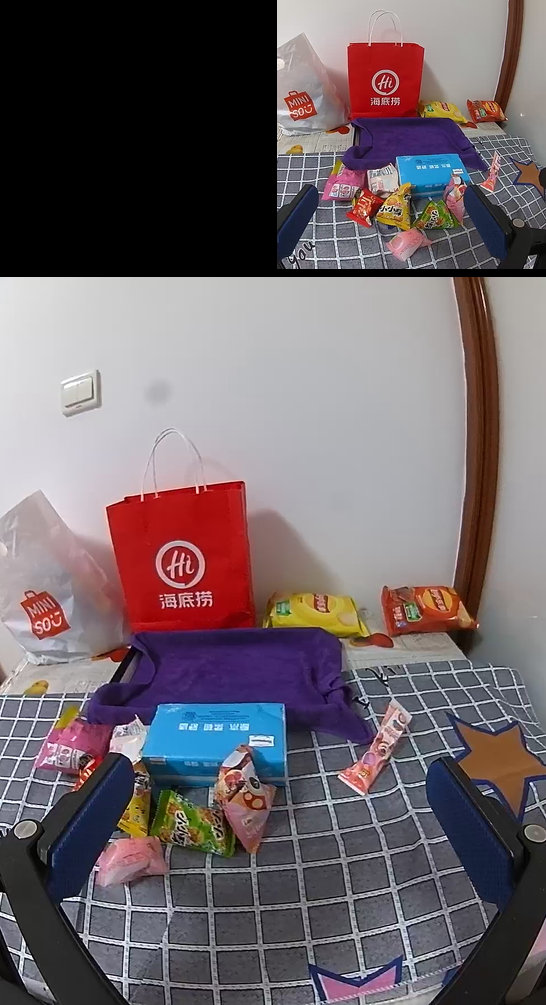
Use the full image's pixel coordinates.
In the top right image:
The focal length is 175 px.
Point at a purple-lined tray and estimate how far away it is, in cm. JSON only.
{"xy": [409, 135], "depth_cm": 55.6}
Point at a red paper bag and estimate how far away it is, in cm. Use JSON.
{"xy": [385, 81], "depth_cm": 51.9}
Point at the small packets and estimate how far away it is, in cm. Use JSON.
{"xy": [395, 208], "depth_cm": 28.6}
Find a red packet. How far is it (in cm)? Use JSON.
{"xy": [366, 206], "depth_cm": 31.1}
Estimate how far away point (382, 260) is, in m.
0.243
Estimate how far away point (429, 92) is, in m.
0.701
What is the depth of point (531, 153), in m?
0.532
